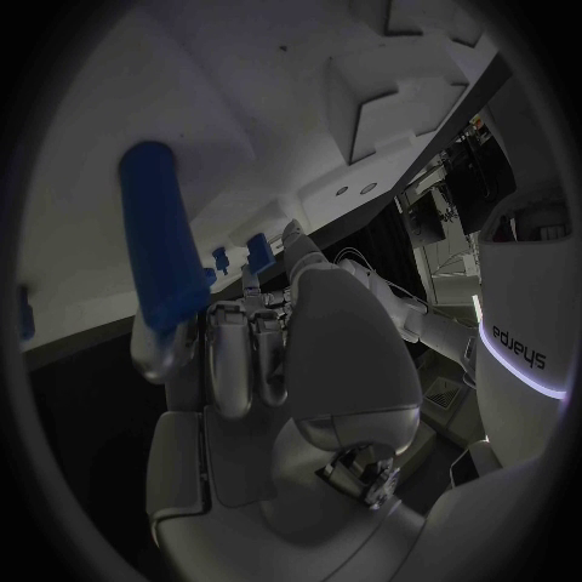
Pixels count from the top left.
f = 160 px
in the picture how much farther away the spot at (431, 262) is than the spot at (267, 215)
Use a full sentence.
The difference in camera distance, the spot at (431, 262) minus the spot at (267, 215), is 83.6 in.
in the picture how much farther away the spot at (312, 146) is than the short blue peg seen at (164, 243)
Use a full sentence.
The difference in camera distance, the spot at (312, 146) minus the short blue peg seen at (164, 243), is 2.0 in.
in the picture how much farther away the spot at (338, 194) is than the spot at (163, 210)
Use a full sentence.
The difference in camera distance, the spot at (338, 194) minus the spot at (163, 210), is 4.8 in.
in the picture how much farther away the spot at (388, 246) is than the spot at (250, 200)
Use a full sentence.
The difference in camera distance, the spot at (388, 246) minus the spot at (250, 200), is 42.3 in.
